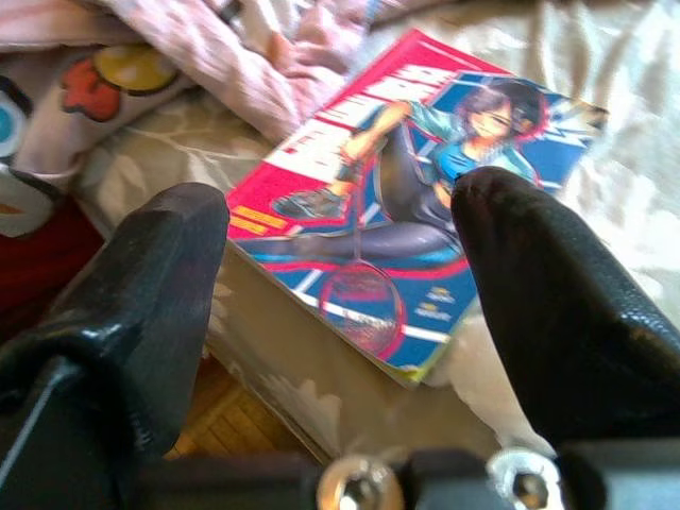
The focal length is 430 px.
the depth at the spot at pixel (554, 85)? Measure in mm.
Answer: 287
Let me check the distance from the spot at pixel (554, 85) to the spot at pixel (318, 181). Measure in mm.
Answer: 179
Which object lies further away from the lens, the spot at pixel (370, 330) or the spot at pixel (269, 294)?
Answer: spot at pixel (269, 294)
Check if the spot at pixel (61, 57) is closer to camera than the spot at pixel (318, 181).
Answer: No
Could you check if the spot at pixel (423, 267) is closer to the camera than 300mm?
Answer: Yes
